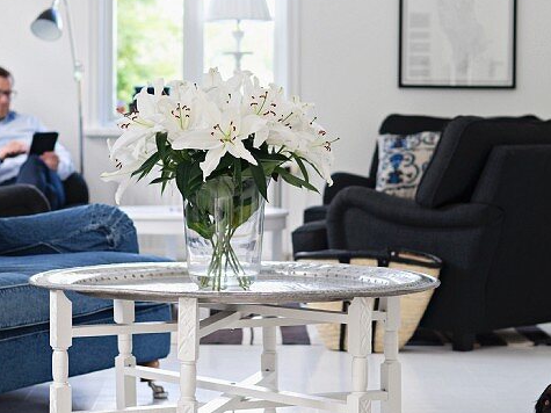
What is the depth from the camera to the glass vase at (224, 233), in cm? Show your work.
Edge pixels: (224, 176), (224, 290)
Physical size across the view: about 25.6 cm
Size in the image = 290 - 176 = 114 px
Focal length: about 1340 px
Depth = focal length * physical size / size in the image = 1340 * 25.6 / 114 = 300.9 cm
